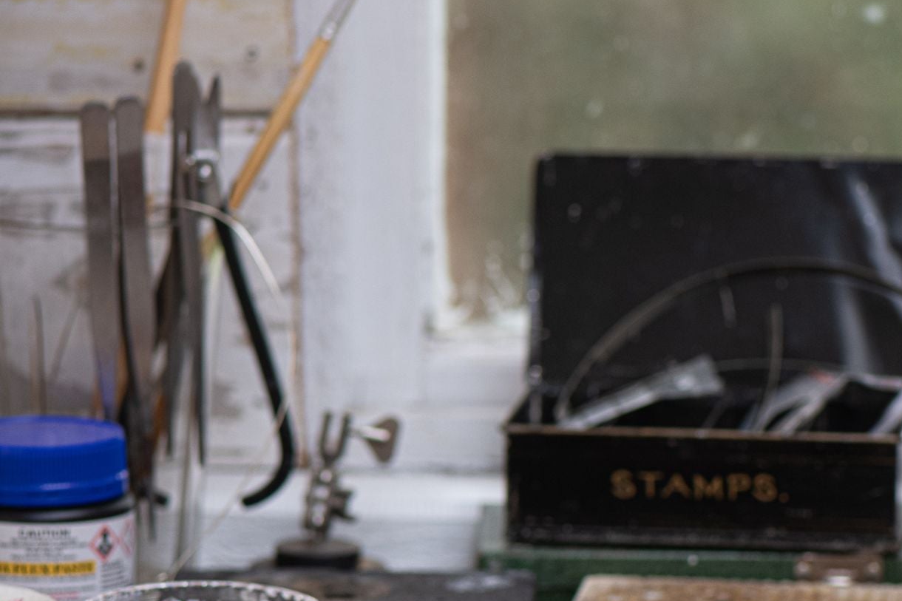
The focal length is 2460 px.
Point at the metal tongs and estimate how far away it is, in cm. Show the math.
Pixel: (189, 266)
Edges: (179, 65), (254, 503)
Apparent span = sqrt((254 - 179)**2 + (503 - 65)**2) = 444 px
True span ~ 18.2 cm
Depth = focal length * true span / apparent span = 2460 * 18.2 / 444 = 100.8 cm
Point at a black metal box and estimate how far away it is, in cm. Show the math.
Pixel: (736, 310)
Edges: (534, 540), (897, 162)
Apparent span = sqrt((897 - 534)**2 + (540 - 162)**2) = 524 px
True span ~ 24.8 cm
Depth = focal length * true span / apparent span = 2460 * 24.8 / 524 = 116.4 cm
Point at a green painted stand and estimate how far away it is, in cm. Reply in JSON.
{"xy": [639, 563], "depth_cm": 108.8}
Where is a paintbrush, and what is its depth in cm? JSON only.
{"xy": [310, 65], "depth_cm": 105.7}
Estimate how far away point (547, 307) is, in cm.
117.3
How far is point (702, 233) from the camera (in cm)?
117.7
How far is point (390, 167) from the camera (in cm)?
121.4
